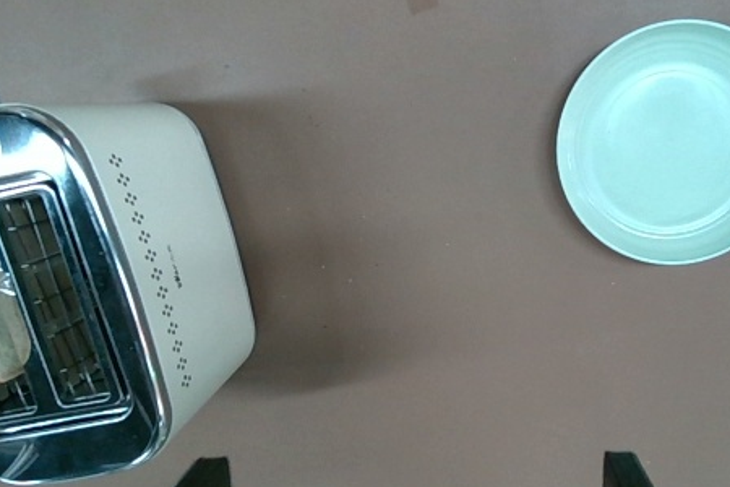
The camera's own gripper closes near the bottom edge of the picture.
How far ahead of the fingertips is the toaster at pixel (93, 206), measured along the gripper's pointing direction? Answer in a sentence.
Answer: Along where the gripper points, the separation between its tips and the toaster at pixel (93, 206) is 0.222 m.
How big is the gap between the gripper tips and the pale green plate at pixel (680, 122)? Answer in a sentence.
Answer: The gap between the jaw tips and the pale green plate at pixel (680, 122) is about 0.435 m.
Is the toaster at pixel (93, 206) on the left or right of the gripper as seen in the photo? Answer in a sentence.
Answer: The lateral correction needed for the toaster at pixel (93, 206) is to the left.
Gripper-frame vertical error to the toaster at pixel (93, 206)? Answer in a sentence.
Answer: The TCP, moving up or down in the gripper's frame to center on the toaster at pixel (93, 206), needs to go 0.058 m up.
